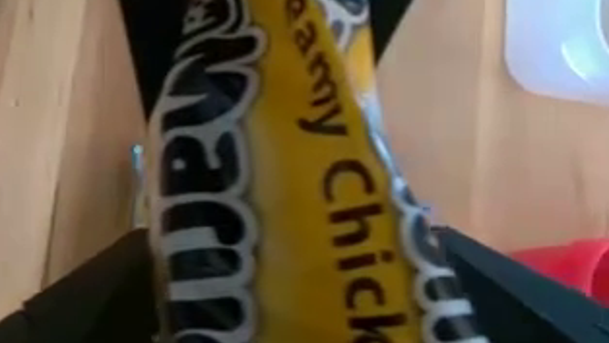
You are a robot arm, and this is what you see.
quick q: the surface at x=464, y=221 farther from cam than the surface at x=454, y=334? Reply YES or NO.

YES.

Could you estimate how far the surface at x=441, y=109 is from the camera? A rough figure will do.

289 mm.

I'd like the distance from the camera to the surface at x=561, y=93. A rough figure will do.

293 mm.

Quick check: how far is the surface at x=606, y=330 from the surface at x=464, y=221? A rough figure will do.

218 mm.

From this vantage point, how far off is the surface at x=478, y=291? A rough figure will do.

89 mm.

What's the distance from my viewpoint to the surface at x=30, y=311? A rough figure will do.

71 mm.

